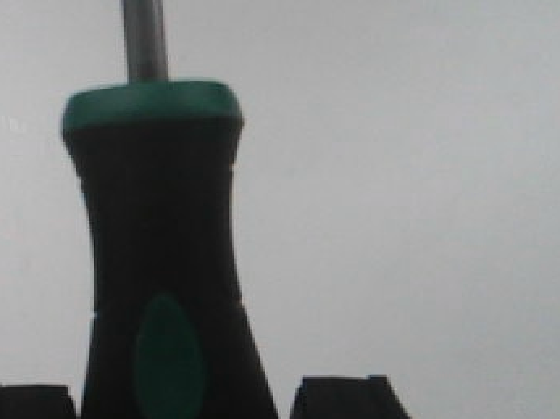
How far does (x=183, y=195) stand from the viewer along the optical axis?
0.103 meters

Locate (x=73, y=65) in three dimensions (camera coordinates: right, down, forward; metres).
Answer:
(-0.092, -0.065, 0.350)

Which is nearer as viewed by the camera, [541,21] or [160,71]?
[160,71]

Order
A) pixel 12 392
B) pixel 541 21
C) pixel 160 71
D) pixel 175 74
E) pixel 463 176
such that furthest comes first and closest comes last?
pixel 541 21 → pixel 463 176 → pixel 175 74 → pixel 160 71 → pixel 12 392

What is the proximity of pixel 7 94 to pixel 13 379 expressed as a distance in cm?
12.9

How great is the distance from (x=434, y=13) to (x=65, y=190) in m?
0.190

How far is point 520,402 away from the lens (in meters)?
0.330

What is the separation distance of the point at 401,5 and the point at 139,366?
1.040 feet

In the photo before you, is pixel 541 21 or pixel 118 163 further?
pixel 541 21

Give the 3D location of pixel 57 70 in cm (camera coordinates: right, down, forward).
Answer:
(-9.9, -6.2, 34.8)

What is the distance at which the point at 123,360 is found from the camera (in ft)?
0.329

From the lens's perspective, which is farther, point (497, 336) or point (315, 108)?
point (315, 108)

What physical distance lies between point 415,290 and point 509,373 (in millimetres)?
48

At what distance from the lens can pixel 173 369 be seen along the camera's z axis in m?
0.100

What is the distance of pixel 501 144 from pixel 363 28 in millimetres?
81

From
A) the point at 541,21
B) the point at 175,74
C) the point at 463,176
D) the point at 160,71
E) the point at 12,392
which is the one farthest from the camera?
the point at 541,21

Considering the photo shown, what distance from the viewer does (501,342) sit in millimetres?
337

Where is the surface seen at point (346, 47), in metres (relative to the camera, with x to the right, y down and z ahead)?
(0.030, -0.074, 0.374)

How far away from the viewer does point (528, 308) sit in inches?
13.55

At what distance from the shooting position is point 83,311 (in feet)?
1.027

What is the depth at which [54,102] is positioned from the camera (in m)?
0.343

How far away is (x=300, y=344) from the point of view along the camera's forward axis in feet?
1.064

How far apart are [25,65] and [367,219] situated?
0.165 metres
